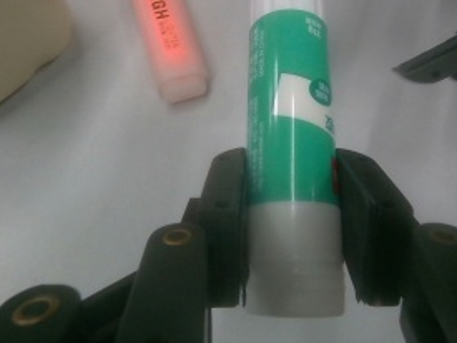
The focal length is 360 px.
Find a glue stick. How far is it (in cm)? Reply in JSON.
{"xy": [296, 275], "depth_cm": 7.2}
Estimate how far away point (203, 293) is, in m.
0.05
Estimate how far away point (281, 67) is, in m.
0.08
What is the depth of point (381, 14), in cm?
21.1
